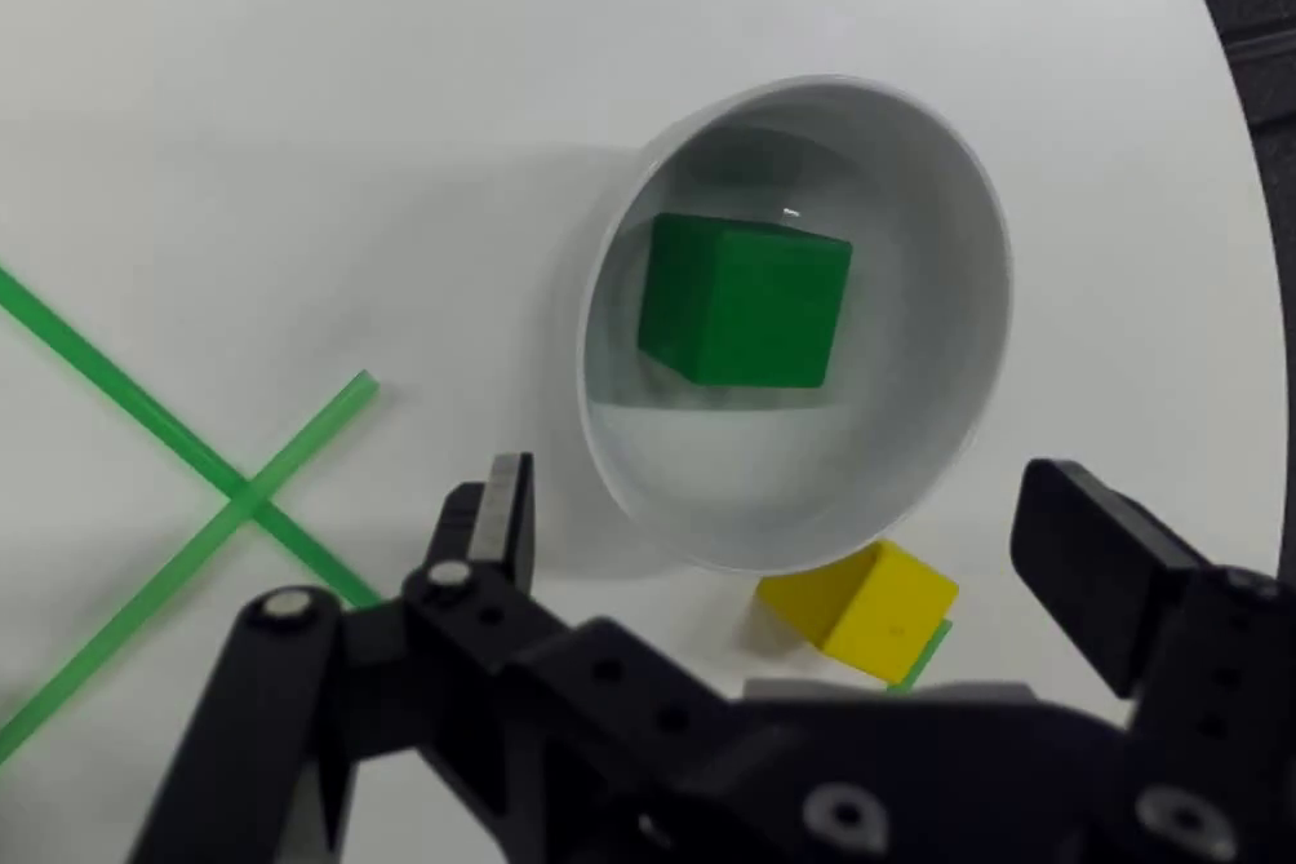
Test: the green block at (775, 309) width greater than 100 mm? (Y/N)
N
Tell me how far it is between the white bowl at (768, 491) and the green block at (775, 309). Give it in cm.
roughly 9.0 cm
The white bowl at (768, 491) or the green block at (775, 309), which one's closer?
the green block
